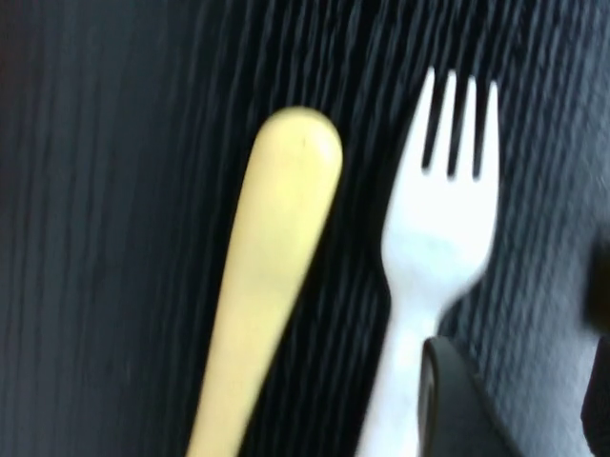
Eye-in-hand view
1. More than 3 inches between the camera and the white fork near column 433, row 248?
yes
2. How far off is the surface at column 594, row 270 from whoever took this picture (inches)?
around 6.0 inches
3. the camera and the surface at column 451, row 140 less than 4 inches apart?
no
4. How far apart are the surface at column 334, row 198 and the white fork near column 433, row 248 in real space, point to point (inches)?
around 1.1 inches
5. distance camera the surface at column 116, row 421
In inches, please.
around 6.5 inches
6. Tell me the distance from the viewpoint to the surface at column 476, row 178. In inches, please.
around 5.9 inches
